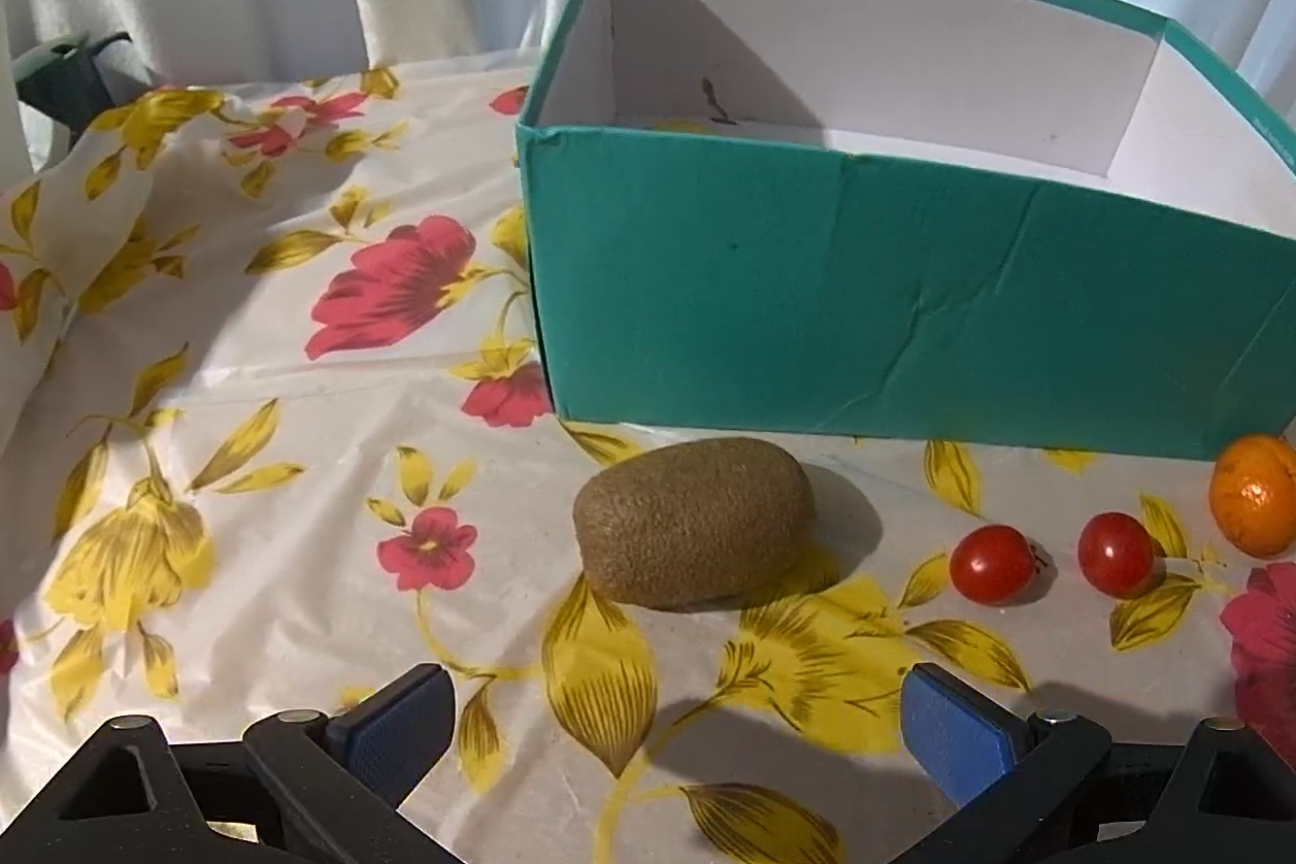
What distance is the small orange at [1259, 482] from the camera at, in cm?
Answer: 21.6 centimetres
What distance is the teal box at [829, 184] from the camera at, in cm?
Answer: 17.2 centimetres
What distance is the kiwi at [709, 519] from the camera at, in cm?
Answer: 19.8 centimetres
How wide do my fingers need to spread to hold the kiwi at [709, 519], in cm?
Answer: 4.4 centimetres
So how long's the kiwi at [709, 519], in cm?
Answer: 6.4 centimetres
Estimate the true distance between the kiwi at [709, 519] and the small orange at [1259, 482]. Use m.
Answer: 0.200 metres
